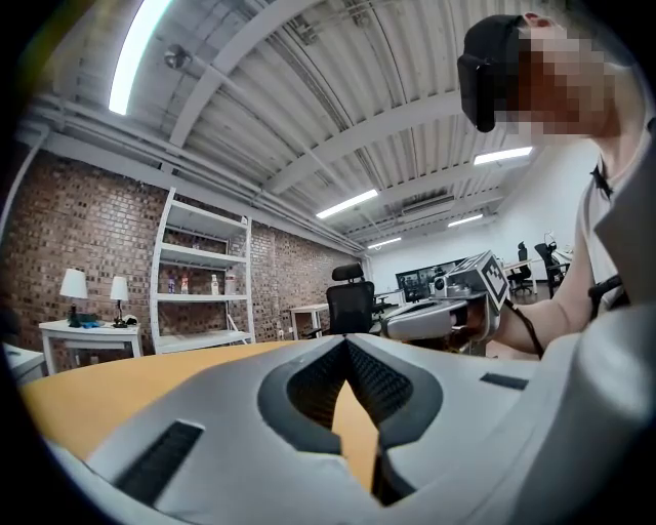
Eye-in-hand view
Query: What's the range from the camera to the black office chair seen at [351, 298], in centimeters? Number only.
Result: 148.4
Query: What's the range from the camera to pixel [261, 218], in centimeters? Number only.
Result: 269.1
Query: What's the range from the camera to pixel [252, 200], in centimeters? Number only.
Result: 224.9
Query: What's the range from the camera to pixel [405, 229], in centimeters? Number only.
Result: 504.5
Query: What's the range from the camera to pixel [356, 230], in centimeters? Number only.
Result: 508.2
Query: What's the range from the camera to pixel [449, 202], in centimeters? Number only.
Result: 346.4
